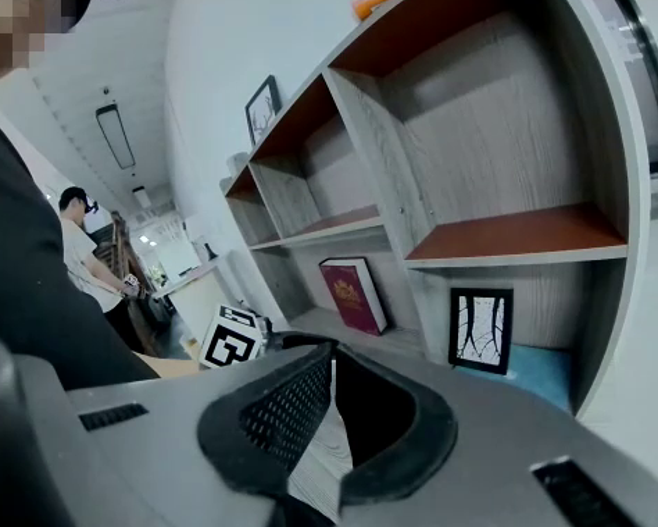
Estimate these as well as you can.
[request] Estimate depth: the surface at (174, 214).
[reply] 404.4 cm
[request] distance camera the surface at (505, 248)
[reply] 18.0 cm
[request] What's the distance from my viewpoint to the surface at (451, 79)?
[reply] 20.1 cm
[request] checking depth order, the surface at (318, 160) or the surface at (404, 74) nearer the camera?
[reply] the surface at (404, 74)
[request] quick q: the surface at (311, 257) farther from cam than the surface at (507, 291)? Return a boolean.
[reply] true
